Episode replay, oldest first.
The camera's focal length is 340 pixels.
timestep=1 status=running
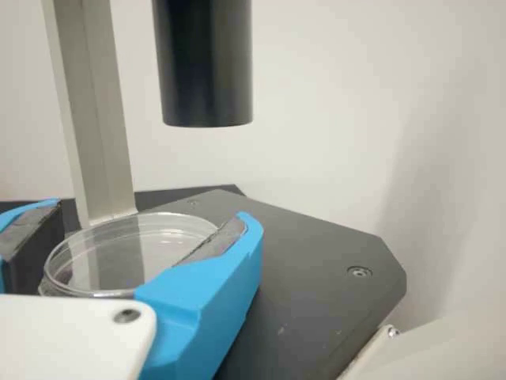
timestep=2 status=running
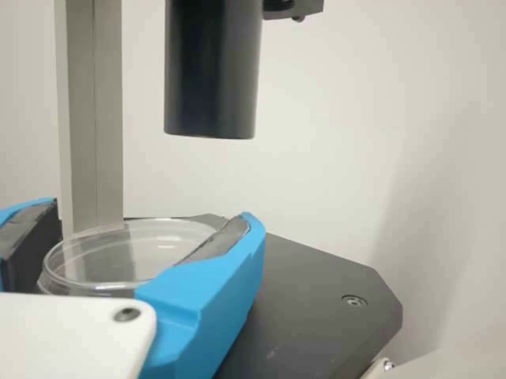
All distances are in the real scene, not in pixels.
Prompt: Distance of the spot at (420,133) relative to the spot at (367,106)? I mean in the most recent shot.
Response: approx 8.8 centimetres

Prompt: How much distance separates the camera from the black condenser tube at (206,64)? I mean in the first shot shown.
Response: The depth is 15.3 centimetres.

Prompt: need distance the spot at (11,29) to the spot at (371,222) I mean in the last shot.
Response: Somewhere around 85.7 centimetres.

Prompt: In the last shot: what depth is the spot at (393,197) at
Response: Roughly 55.2 centimetres.

